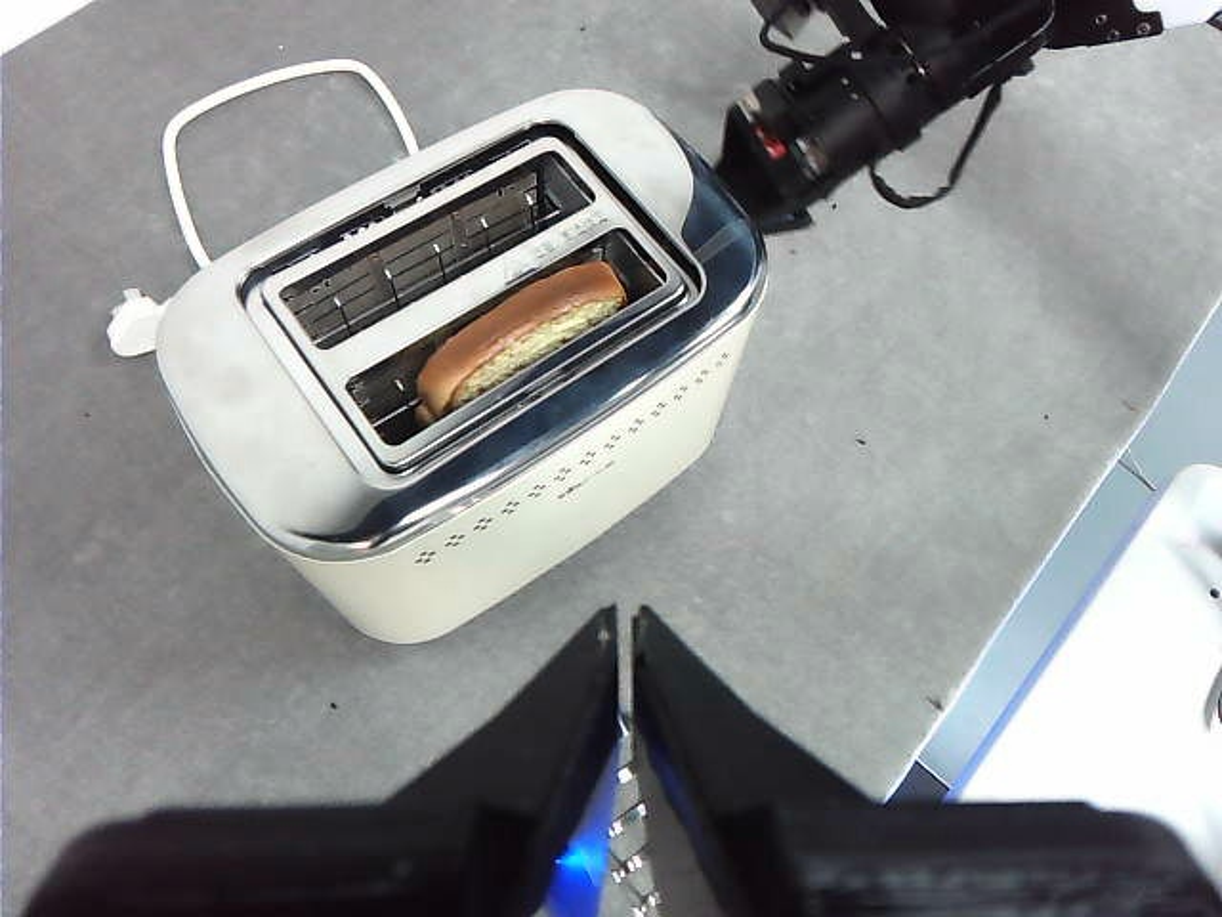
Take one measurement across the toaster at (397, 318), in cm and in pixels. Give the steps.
Real span ≈ 25.1 cm
Endpoints: (207, 468), (657, 116)
Apparent span = √((657 - 207)² + (468 - 116)²) = 571 px
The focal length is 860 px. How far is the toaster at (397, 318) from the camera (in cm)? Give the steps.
Distance from the camera = focal length · real span / apparent span = 860 · 25.1 / 571 = 37.8 cm
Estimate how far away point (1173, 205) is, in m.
0.65
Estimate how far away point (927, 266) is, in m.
0.61
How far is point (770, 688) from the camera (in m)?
0.49
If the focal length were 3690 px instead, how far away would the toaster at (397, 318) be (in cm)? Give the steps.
Distance from the camera = focal length · real span / apparent span = 3690 · 25.1 / 571 = 162.2 cm
